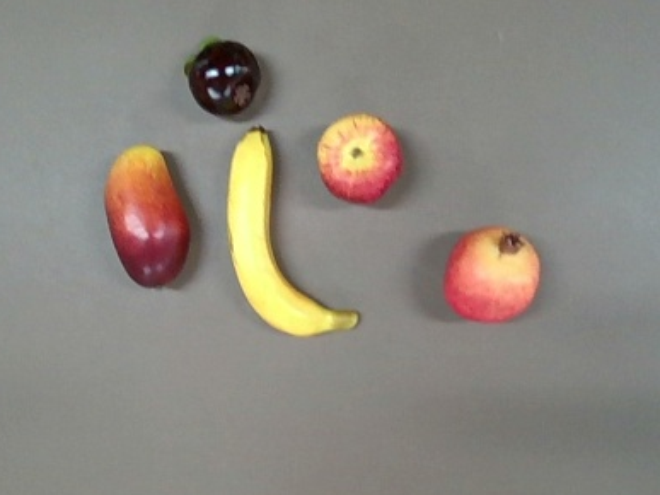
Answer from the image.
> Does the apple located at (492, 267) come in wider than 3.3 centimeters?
Yep
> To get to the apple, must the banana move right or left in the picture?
Right
